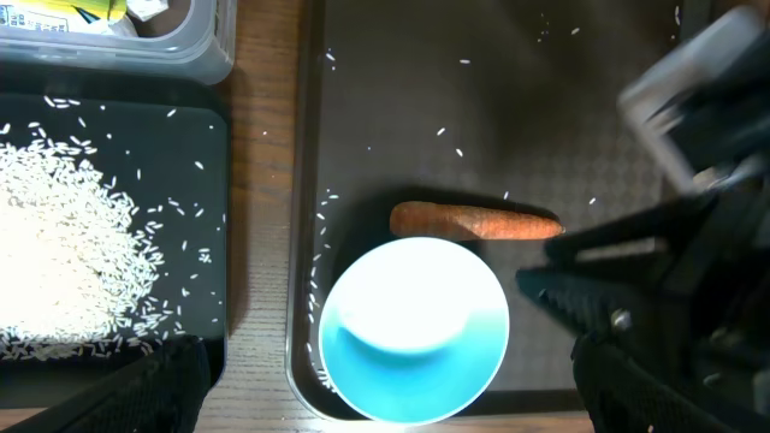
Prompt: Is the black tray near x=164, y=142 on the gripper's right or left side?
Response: Left!

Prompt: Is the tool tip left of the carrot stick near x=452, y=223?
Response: yep

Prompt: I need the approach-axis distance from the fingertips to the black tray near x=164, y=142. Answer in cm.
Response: 17.2 centimeters from the fingertips.

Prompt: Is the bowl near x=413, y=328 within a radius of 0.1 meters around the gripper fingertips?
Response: nope

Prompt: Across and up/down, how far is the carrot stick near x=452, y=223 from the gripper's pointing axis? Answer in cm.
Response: Move the gripper 4.7 centimeters right and 5.5 centimeters down.

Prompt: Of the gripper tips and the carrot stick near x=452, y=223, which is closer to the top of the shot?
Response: The carrot stick near x=452, y=223 is nearer the top of the shot than the gripper tips.

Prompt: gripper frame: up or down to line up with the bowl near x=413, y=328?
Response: For pointing at the bowl near x=413, y=328, the required vertical shift in the tool frame is down.

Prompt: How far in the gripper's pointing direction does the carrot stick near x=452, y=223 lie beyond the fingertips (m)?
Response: Approx. 0.179 meters.

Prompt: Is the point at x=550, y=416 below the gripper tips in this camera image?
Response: Yep.

